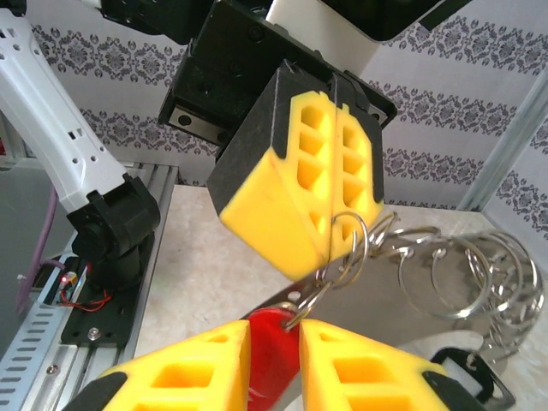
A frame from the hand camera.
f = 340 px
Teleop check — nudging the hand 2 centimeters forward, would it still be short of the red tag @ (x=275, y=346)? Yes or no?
no
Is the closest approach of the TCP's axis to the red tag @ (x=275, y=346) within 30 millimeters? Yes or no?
yes
